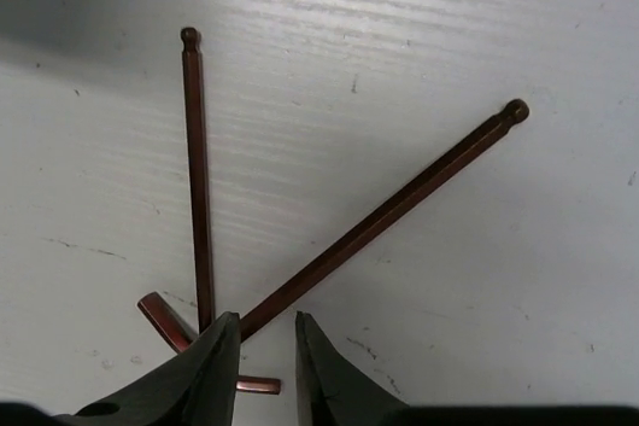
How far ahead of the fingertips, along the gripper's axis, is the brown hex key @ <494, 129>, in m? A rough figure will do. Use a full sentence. Along the gripper's pointing direction, the brown hex key @ <494, 129> lies ahead of the fingertips by 0.05 m.
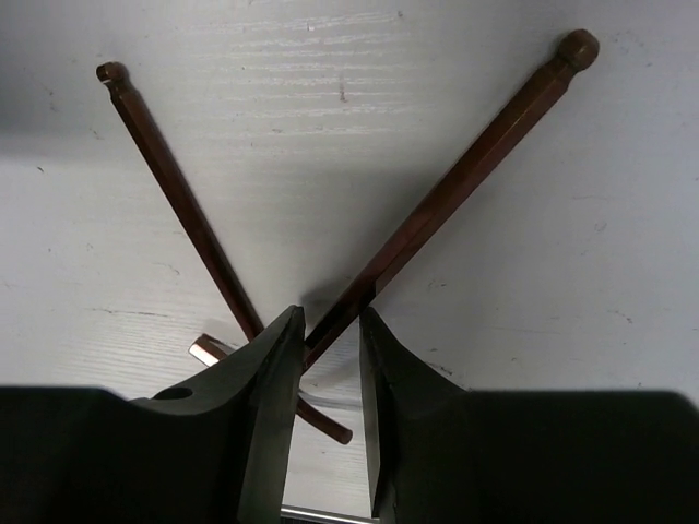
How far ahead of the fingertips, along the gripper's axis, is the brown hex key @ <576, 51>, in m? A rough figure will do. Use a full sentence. Along the gripper's pointing direction, the brown hex key @ <576, 51> lies ahead of the fingertips by 0.01 m.
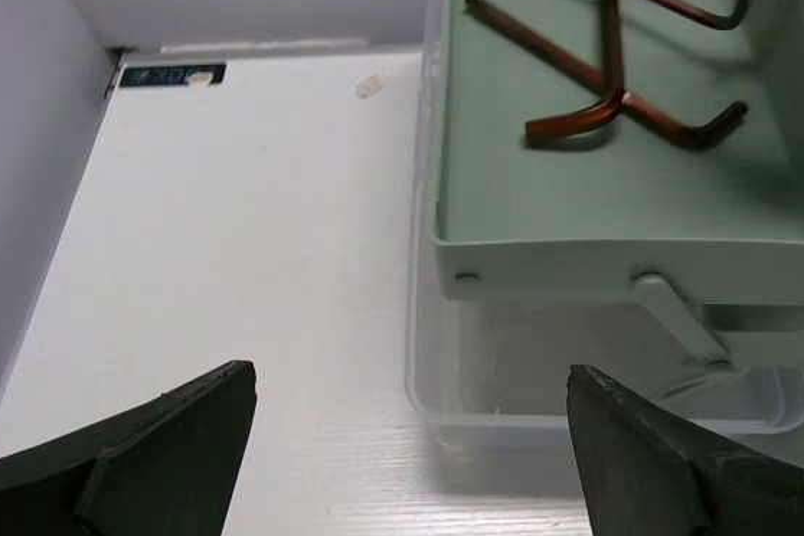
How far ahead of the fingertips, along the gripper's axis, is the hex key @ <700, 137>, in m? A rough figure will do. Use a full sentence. Along the gripper's pointing direction, the hex key @ <700, 137> lies ahead of the fingertips by 0.15 m.
